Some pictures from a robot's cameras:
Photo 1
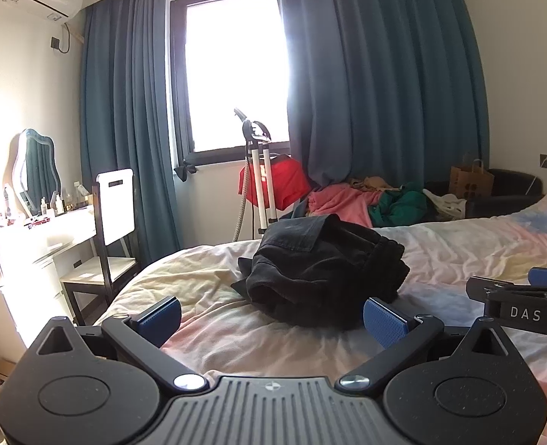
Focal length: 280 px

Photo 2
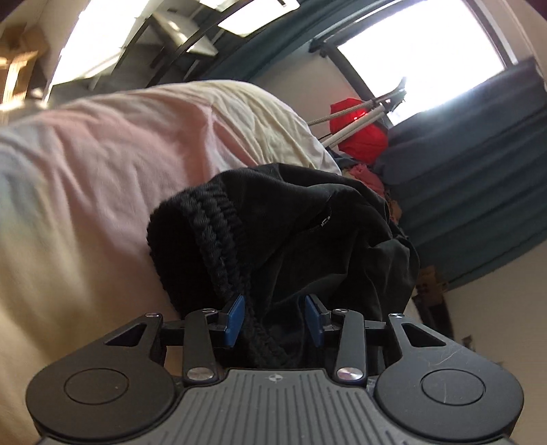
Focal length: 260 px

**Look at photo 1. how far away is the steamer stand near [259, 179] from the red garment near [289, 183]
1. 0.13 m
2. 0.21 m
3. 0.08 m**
2. 0.21 m

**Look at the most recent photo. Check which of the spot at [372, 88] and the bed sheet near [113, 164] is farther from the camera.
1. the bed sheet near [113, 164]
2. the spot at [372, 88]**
2. the spot at [372, 88]

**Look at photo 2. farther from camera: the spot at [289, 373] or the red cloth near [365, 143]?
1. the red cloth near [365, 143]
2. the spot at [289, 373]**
1. the red cloth near [365, 143]

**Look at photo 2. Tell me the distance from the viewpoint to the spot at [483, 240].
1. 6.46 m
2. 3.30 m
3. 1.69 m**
3. 1.69 m

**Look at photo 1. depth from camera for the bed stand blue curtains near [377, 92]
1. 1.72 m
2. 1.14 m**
1. 1.72 m

